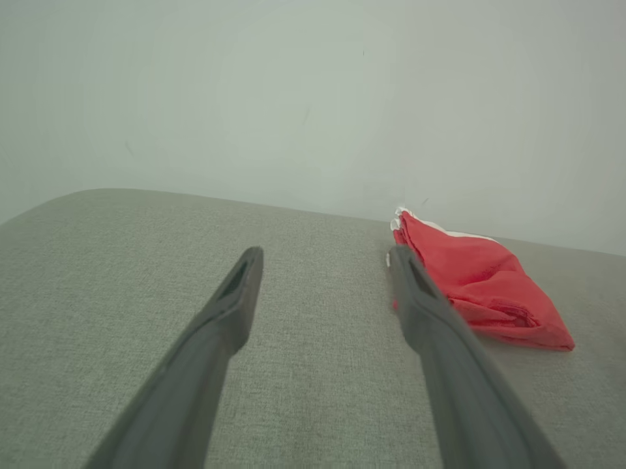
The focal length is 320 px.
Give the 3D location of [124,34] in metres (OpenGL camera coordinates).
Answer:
(-0.303, 0.322, -0.517)

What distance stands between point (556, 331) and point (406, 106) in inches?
17.63

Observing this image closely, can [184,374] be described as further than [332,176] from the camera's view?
No

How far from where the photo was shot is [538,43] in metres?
0.524

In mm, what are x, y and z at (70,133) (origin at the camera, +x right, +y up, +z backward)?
(-442, 184, -583)

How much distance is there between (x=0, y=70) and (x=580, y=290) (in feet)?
3.101

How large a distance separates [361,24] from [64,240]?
517mm

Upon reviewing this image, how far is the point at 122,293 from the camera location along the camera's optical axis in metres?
0.264

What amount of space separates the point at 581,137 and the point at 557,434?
622 mm

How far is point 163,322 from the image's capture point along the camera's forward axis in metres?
0.242

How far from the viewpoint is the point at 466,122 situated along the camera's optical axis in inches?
22.91

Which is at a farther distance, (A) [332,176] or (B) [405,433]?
(A) [332,176]

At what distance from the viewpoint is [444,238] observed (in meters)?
0.339

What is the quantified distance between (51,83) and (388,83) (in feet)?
1.902

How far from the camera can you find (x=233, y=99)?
56.3cm

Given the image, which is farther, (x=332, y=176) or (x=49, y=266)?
(x=332, y=176)

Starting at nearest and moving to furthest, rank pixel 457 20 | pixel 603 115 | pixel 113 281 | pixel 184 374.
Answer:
pixel 184 374 → pixel 113 281 → pixel 457 20 → pixel 603 115

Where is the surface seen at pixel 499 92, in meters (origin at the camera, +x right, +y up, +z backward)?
(0.334, 0.256, -0.560)

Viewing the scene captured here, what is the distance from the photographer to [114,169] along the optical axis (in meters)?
0.613

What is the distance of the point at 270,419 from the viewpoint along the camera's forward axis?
0.191 m

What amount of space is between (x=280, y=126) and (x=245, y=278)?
0.537 meters

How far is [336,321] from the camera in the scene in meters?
0.263

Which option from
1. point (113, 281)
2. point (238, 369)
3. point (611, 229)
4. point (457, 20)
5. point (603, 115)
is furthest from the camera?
point (611, 229)
